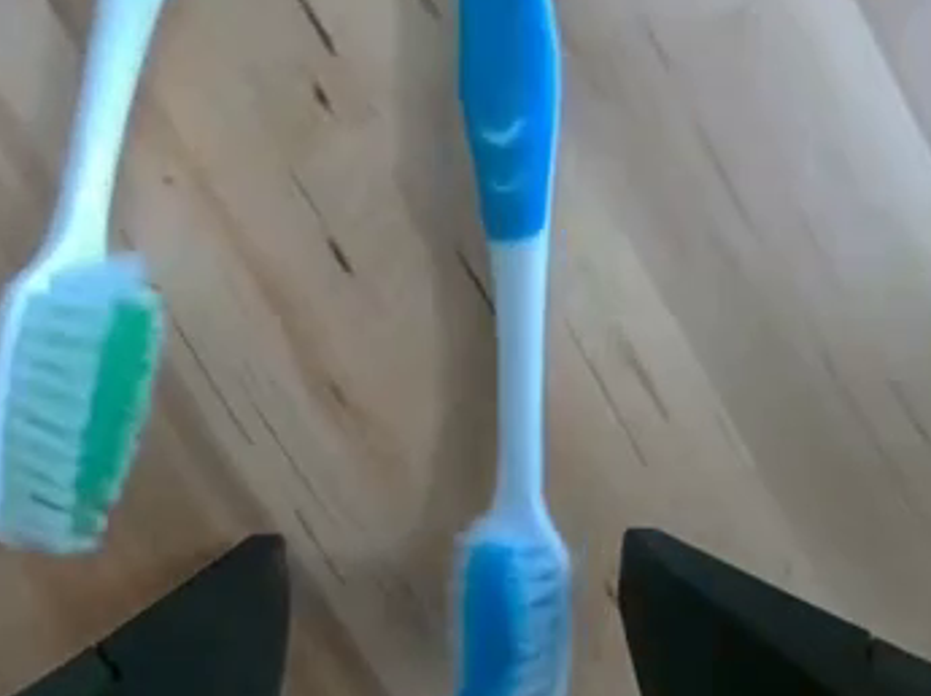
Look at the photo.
Q: If the image is cropped to the columns between its right edge and the green toothbrush at pixel (79, 333)'s center, is the blue toothbrush at pixel (508, 333)'s center inside the crop? Answer in JSON.
A: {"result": "yes"}
Q: If this photo were mirrored by mistake, on which side of the green toothbrush at pixel (79, 333) would the blue toothbrush at pixel (508, 333) appear, right or left? Answer in JSON.
A: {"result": "left"}
